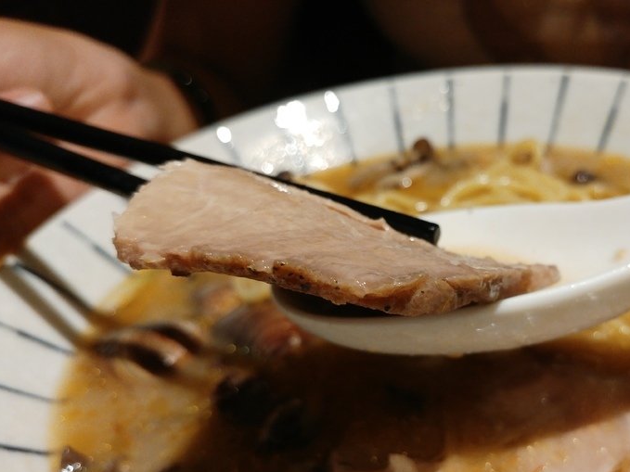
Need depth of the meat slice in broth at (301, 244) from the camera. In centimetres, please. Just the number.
14.2
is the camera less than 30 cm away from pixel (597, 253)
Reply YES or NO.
YES
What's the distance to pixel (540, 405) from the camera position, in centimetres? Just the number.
17.2
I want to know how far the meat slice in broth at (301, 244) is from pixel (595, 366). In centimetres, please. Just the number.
7.4
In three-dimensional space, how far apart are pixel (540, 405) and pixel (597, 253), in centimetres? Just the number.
3.5
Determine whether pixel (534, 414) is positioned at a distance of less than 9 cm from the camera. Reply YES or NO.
NO
